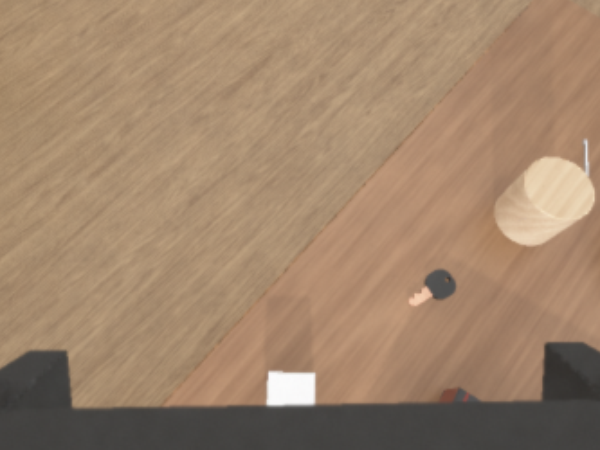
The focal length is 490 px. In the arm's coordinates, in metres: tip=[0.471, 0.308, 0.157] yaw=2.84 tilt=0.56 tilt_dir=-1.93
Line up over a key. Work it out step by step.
Key: pixel (435, 287)
Spot straight below the gripper: (293, 402)
Offset right in the image ≈ 0.108 m
Offset up in the image ≈ 0.080 m
Image right, in the arm's axes = (cos(yaw), sin(yaw)) = (cos(2.84), sin(2.84)) = (-0.955, 0.297)
Image up, in the arm's axes = (-sin(yaw), cos(yaw)) = (-0.297, -0.955)
Move = offset right × image right + offset up × image up = 0.108 × (-0.955, 0.297) + 0.080 × (-0.297, -0.955) = (-0.127, -0.044) m
Goal = tip + move = (0.471, 0.308) + (-0.127, -0.044) = (0.344, 0.264) m
Distance to move = √((-0.127)² + (-0.044)²) = 0.134 m
Lined up before the move (within 0.02 m)? 0.134 ≥ 0.02, so no
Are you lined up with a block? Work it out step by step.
Block: pixel (290, 389)
Spot straight below the gripper: (293, 402)
Offset right in the image ≈ -0.001 m
Offset up in the image ≈ 0.008 m
Image right, in the arm's axes = (cos(yaw), sin(yaw)) = (cos(2.84), sin(2.84)) = (-0.955, 0.297)
Image up, in the arm's axes = (-sin(yaw), cos(yaw)) = (-0.297, -0.955)
Move = offset right × image right + offset up × image up = -0.001 × (-0.955, 0.297) + 0.008 × (-0.297, -0.955) = (-0.001, -0.008) m
Goal = tip + move = (0.471, 0.308) + (-0.001, -0.008) = (0.470, 0.300) m
Distance to move = √((-0.001)² + (-0.008)²) = 0.008 m
Lined up (within 0.02 m)? 0.008 < 0.02, so yes
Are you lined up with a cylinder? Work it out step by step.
Cylinder: pixel (545, 200)
Spot straight below the gripper: (293, 402)
Offset right in the image ≈ 0.177 m
Offset up in the image ≈ 0.128 m
Image right, in the arm's axes = (cos(yaw), sin(yaw)) = (cos(2.84), sin(2.84)) = (-0.955, 0.297)
Image up, in the arm's axes = (-sin(yaw), cos(yaw)) = (-0.297, -0.955)
Move = offset right × image right + offset up × image up = 0.177 × (-0.955, 0.297) + 0.128 × (-0.297, -0.955) = (-0.207, -0.070) m
Goal = tip + move = (0.471, 0.308) + (-0.207, -0.070) = (0.264, 0.238) m
Distance to move = √((-0.207)² + (-0.070)²) = 0.219 m
Lined up (within 0.02 m)? 0.219 ≥ 0.02, so no
